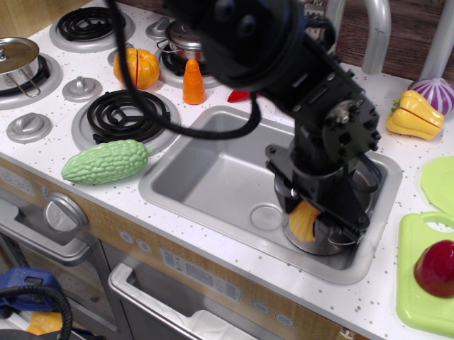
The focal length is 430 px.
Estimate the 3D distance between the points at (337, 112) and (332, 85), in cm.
2.3
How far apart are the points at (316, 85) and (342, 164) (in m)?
0.084
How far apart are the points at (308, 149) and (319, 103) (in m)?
0.064
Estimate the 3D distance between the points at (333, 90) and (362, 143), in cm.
6.5
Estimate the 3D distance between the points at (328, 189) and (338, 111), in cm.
10.5
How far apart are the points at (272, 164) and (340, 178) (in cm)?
6.7
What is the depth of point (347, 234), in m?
0.339
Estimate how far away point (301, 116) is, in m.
0.221
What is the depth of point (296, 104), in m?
0.215
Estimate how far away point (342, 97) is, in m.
0.223
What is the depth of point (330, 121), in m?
0.231
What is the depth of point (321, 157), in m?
0.276
